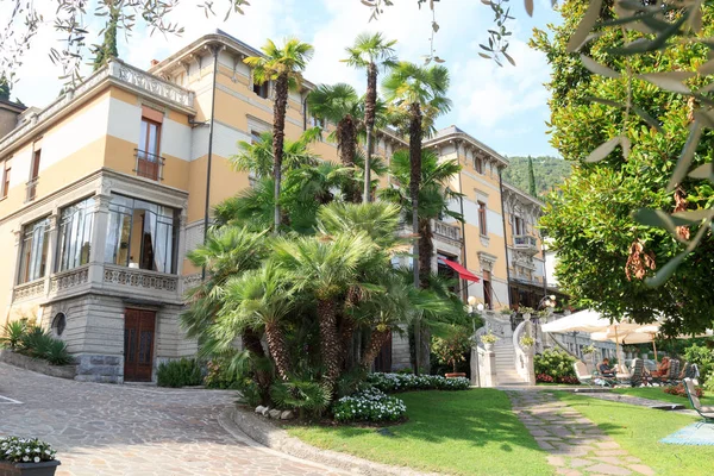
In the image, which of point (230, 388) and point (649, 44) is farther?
point (230, 388)

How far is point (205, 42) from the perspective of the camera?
23.7 metres

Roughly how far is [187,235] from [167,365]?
5470mm

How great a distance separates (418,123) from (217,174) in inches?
354

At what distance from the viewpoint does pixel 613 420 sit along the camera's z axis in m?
11.9

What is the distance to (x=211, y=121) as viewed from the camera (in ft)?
77.7

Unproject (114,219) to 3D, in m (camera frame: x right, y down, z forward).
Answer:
(-9.00, -0.69, 21.72)

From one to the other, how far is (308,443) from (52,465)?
495cm

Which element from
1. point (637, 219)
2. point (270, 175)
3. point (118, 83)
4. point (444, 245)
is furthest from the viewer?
point (444, 245)

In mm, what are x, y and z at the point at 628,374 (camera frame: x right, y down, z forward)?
(10700, 5362, 22984)

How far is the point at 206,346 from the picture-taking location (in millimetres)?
11766

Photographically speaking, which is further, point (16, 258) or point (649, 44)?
point (16, 258)

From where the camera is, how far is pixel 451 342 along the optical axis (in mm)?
22312

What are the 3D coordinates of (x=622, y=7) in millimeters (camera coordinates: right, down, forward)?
(757, -655, 1662)

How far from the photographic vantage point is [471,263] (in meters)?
34.7

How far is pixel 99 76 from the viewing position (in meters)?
22.3

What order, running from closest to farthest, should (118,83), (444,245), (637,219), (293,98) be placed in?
1. (637,219)
2. (118,83)
3. (293,98)
4. (444,245)

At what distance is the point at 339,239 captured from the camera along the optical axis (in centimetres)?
1140

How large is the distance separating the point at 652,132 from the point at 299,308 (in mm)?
7764

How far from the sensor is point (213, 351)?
11.5 metres

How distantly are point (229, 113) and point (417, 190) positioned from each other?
9.93m

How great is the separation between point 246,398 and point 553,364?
1465 centimetres

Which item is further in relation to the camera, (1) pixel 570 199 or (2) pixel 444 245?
(2) pixel 444 245
